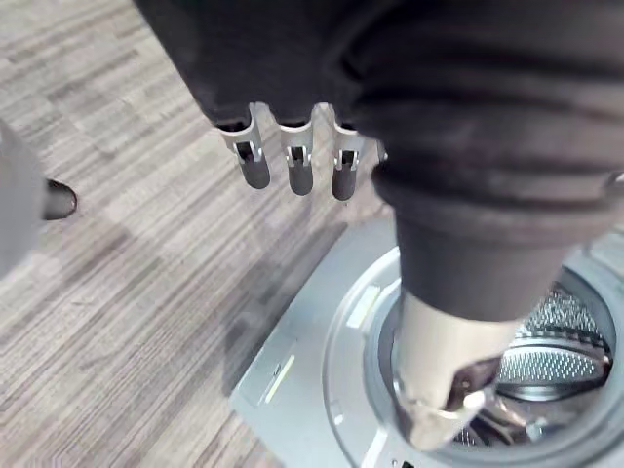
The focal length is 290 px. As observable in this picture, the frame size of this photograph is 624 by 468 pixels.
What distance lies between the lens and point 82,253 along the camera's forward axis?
1.602ft

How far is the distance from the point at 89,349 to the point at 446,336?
1.910 ft

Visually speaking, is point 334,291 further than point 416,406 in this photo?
Yes

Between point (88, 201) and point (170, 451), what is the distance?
47.3 centimetres

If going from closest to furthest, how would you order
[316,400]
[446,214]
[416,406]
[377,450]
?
[446,214]
[416,406]
[377,450]
[316,400]

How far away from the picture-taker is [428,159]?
0.236ft

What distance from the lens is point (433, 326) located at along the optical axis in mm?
116

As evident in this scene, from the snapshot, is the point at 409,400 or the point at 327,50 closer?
the point at 327,50

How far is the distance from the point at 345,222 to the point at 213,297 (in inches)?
16.07

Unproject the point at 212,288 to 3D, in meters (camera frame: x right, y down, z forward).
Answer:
(-0.220, 0.095, 0.605)

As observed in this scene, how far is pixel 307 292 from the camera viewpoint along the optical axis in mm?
684

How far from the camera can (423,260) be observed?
0.095 metres

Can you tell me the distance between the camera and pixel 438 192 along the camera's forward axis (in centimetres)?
7.5

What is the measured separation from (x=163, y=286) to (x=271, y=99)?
57.6 centimetres

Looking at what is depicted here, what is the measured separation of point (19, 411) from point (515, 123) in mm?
676

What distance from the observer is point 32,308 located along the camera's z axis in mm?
449

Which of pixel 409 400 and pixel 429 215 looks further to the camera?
pixel 409 400

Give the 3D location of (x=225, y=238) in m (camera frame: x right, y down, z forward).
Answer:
(-0.200, -0.008, 0.629)

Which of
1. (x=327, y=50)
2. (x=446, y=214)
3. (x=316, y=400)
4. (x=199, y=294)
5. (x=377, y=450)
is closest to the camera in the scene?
(x=327, y=50)

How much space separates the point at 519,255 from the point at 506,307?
2.6 cm

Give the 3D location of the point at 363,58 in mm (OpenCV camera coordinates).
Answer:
(8, -32, 51)

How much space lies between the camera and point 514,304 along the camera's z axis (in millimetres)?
96

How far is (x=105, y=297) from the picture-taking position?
1.651ft
